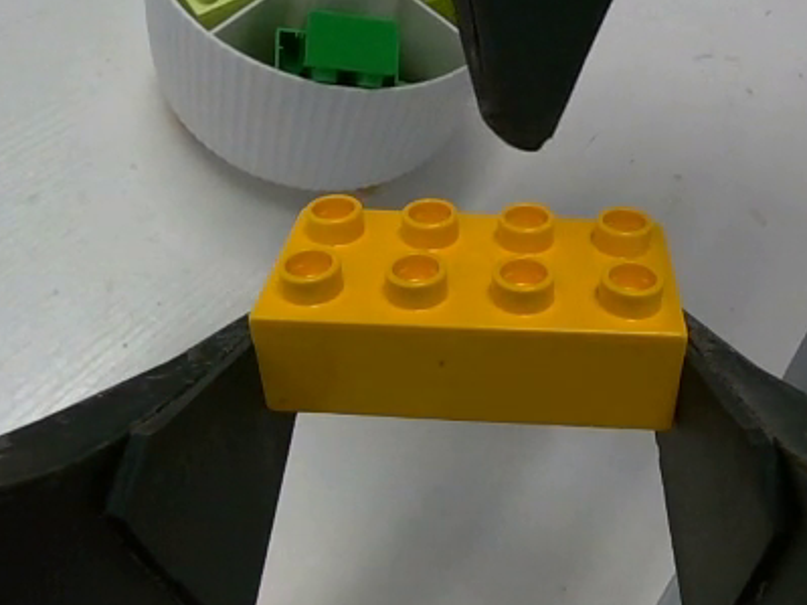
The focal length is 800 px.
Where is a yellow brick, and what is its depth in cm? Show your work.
Position in the image: (425, 308)
Endpoints: (260, 301), (682, 320)
Size in pixels = √((682 − 260)² + (320 − 301)²) = 422 px
Physical size ≈ 6.2 cm
Depth = focal length × physical size / size in pixels = 800 × 6.2 / 422 = 11.8 cm
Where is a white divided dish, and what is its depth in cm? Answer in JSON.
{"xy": [290, 130], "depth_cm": 30.3}
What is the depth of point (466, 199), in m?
0.393
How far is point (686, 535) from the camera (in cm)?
11.5
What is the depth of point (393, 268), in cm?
12.0
